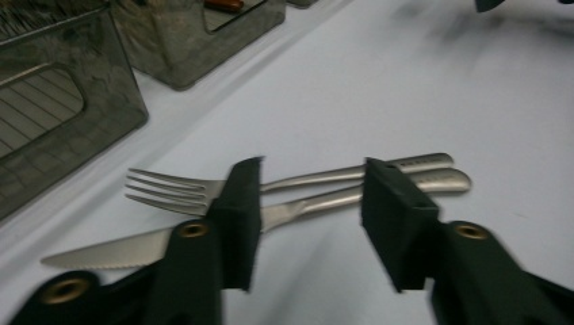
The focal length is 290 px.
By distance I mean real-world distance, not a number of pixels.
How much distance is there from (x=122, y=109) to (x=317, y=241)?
14.3 centimetres

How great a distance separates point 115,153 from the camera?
186 mm

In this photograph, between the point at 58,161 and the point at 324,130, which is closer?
the point at 58,161

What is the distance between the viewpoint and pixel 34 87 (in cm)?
22.0

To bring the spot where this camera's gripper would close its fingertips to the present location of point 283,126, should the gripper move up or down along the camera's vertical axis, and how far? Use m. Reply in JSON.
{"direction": "up", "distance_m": 0.033}

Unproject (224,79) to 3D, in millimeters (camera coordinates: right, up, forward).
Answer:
(-51, 68, 238)

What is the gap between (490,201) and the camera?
0.582 feet

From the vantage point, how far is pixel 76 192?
0.167m

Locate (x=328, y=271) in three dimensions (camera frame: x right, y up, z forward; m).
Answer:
(0.021, -0.054, 0.147)

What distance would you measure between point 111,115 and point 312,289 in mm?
153

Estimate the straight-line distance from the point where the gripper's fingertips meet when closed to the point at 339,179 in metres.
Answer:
0.069

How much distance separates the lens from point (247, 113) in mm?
215

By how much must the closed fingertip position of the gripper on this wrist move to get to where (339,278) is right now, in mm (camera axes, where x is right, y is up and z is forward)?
(16, -50, 31)

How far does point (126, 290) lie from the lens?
60mm

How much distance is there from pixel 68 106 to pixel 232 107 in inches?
4.58

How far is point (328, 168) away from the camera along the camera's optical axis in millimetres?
187

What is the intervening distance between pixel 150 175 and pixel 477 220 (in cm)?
18.5

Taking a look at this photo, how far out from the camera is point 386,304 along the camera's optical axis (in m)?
0.138

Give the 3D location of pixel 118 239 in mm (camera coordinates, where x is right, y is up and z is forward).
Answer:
(-85, -38, 146)

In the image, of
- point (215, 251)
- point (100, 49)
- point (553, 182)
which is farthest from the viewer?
point (553, 182)

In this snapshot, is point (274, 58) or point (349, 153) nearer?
point (349, 153)

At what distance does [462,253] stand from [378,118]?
0.168 meters

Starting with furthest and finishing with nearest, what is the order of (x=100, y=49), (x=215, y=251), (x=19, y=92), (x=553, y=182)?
(x=19, y=92) > (x=553, y=182) > (x=100, y=49) > (x=215, y=251)

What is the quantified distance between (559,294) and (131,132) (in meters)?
0.216

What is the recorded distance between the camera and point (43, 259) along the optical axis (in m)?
0.142

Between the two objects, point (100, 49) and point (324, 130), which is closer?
point (100, 49)

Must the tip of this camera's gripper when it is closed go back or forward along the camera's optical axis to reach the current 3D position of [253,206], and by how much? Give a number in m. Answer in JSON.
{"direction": "back", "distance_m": 0.032}
